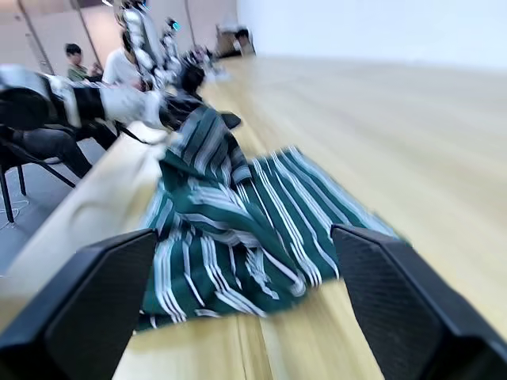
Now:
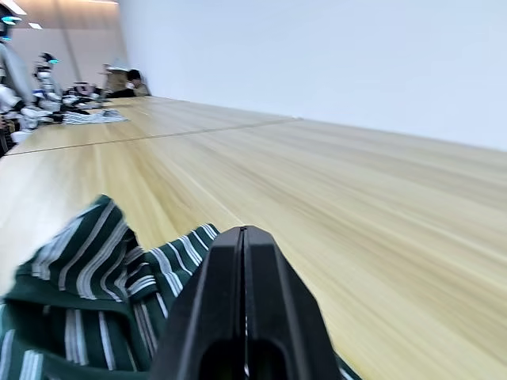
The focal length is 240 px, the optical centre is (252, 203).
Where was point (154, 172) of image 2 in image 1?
[253, 115]
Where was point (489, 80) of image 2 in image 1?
out of view
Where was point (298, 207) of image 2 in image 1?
[375, 143]
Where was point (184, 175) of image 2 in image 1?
[278, 117]
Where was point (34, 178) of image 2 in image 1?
hidden
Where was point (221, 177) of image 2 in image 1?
[308, 119]
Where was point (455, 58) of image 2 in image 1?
out of view
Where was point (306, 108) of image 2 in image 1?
[417, 55]
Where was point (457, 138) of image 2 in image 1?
out of view
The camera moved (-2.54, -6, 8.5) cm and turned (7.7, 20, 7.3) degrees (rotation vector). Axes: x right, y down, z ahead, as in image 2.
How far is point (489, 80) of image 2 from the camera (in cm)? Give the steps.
Same point in image 1: out of view, so can't triangulate
Depth by eye ~ 46.1 cm
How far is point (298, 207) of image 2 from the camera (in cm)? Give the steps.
Same point in image 1: (375, 143)
Lens distortion: small
Without the rotation = (375, 143) rotated by (-7.7, -20, -7.3) degrees = (275, 172)
Shift in y = 172 - 207 = -35 px
Pixels from centre = 172 - 203 = -31 px
Depth = (focal length * move down - pixels from centre * move ahead) / shift = (240 * (-6) - (-31) * 8.5) / (-35) = (-1440 - (-263.5)) / (-35) = -1176.5 / (-35) = 33.6 cm
